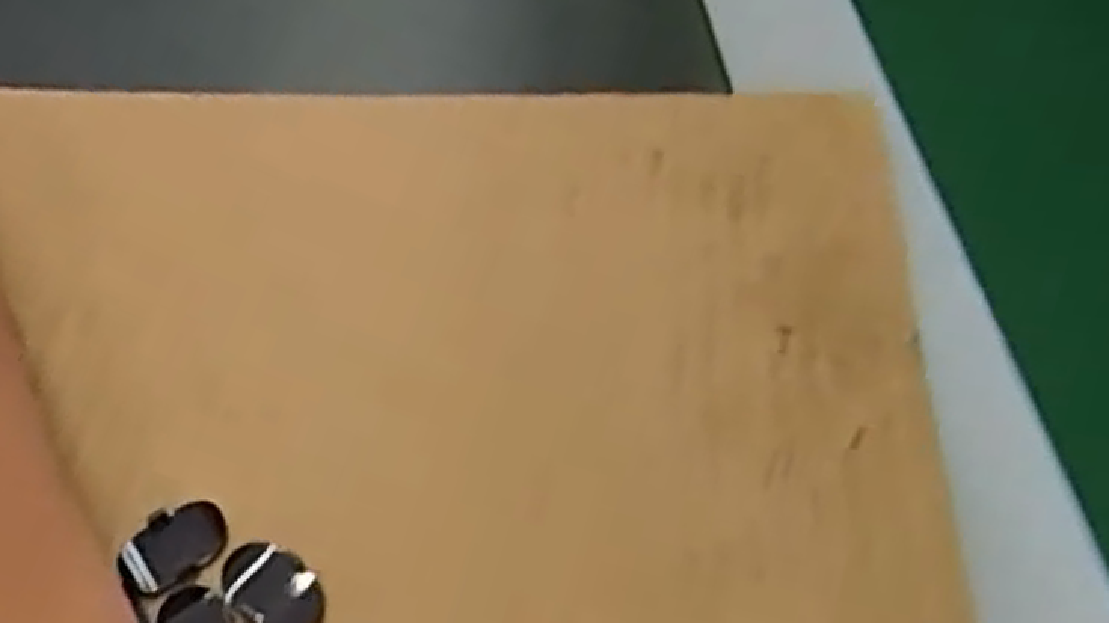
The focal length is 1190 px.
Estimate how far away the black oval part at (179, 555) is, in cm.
22.5
